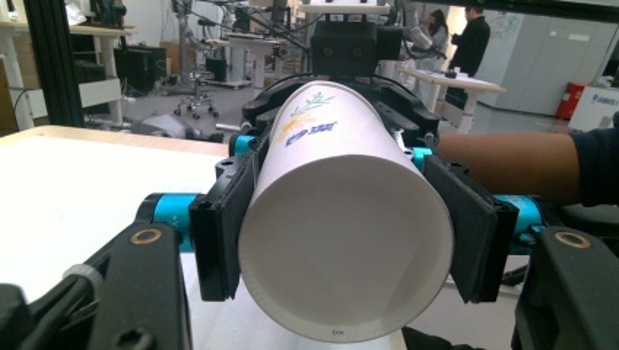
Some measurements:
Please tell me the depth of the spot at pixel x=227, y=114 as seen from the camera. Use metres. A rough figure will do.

3.35 m

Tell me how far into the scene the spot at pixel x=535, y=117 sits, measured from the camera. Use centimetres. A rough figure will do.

499 cm

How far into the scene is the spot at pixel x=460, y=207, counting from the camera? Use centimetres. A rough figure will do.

9 cm

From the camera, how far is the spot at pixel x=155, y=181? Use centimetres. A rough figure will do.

41 cm

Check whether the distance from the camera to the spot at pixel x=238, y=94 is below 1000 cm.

yes

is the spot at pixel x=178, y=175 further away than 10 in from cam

yes

